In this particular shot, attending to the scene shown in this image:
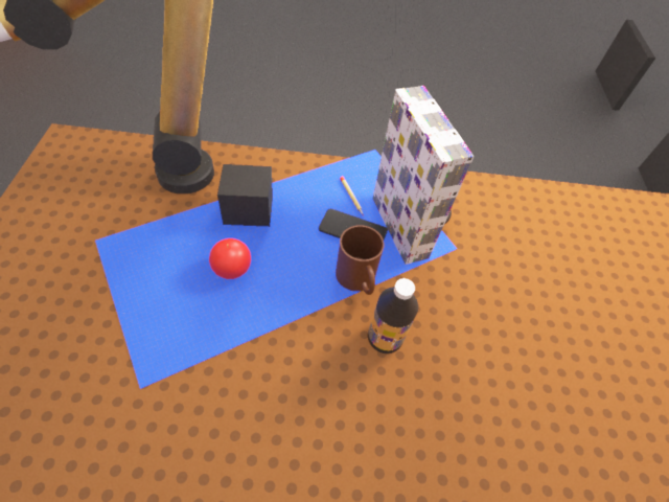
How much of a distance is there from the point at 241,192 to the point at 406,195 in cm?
32.8

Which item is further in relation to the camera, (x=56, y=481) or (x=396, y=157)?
(x=396, y=157)

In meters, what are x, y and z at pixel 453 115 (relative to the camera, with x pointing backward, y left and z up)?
(-2.636, -0.694, 0.791)

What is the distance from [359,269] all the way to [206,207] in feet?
1.28

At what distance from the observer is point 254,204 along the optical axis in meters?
0.93

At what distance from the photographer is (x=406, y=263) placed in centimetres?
95.1

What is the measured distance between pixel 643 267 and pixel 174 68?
106.0 cm

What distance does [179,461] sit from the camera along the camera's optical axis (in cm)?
70.6

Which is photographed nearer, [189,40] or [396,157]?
[189,40]

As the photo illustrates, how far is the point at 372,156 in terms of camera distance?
1.14 m

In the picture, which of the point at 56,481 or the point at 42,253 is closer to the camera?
the point at 56,481

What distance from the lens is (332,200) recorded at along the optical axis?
1.05 meters

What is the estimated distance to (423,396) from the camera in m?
0.80

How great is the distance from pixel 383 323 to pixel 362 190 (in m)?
0.41

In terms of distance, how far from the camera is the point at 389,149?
2.969 ft

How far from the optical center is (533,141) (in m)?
2.55

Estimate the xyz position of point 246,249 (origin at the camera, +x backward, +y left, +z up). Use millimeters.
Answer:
(-875, 171, 3)
